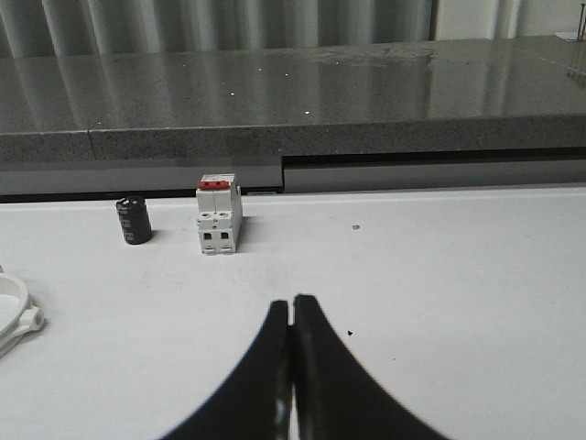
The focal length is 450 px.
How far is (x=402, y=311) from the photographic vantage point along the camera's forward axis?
381mm

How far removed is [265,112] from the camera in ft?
1.90

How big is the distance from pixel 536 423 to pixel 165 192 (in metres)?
0.47

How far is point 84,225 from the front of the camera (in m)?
0.54

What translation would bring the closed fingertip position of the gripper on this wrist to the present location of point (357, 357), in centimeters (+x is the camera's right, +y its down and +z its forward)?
(4.7, 7.8, 22.2)

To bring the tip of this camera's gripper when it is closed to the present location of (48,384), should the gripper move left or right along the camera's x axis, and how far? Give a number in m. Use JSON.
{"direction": "left", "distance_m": 0.179}

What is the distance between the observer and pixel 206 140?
1.774 ft

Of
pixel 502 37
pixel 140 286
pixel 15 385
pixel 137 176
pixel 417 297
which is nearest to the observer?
pixel 15 385

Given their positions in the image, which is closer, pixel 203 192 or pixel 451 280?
pixel 451 280

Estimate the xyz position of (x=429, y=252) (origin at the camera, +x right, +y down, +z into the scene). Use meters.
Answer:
(0.141, 0.043, 0.455)

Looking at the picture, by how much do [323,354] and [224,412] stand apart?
0.02 meters

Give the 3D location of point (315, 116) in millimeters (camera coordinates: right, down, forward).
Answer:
(31, -114, 554)

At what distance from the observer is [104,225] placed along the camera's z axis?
53.5cm

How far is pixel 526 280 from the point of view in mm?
411

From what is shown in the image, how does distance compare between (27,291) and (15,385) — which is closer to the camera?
(15,385)

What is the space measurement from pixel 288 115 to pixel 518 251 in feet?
0.98

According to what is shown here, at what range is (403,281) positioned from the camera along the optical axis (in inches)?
16.35

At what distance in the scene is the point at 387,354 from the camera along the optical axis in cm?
34.0

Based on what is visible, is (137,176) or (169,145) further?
(137,176)

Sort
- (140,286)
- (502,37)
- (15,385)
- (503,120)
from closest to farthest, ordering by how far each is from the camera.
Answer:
(15,385)
(140,286)
(503,120)
(502,37)

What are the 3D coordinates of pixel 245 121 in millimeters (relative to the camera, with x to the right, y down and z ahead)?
(-54, -107, 547)

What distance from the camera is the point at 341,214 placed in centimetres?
53.4

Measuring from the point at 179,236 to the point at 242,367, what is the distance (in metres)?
0.44

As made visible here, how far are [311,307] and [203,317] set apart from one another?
0.972 ft

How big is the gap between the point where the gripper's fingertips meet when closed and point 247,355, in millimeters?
34

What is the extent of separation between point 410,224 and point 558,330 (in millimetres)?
186

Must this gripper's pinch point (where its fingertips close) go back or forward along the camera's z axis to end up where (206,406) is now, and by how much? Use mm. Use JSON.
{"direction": "back", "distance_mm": 46}
